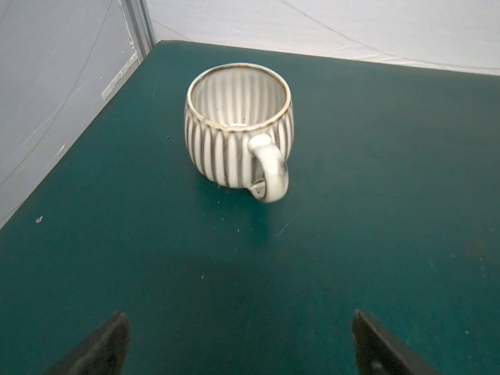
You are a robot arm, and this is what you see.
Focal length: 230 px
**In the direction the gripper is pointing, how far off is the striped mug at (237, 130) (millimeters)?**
around 106 mm

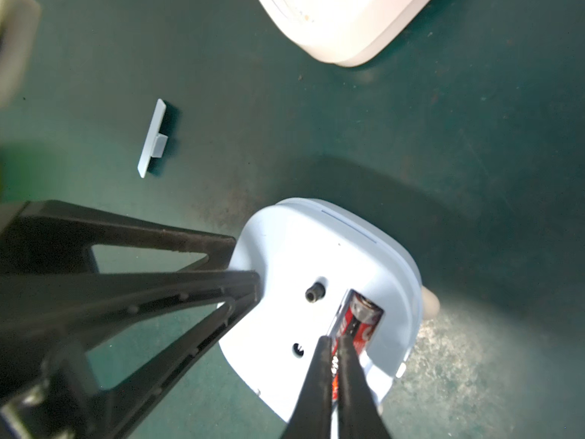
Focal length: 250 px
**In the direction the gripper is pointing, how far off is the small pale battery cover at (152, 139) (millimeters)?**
around 133 mm

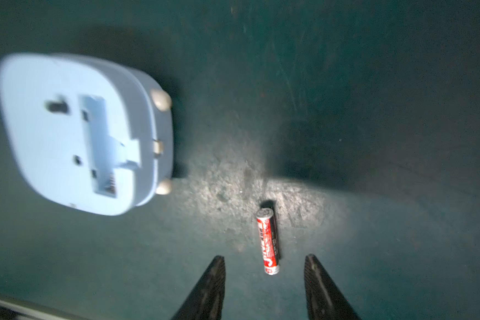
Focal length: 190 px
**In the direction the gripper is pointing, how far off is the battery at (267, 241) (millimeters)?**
around 39 mm

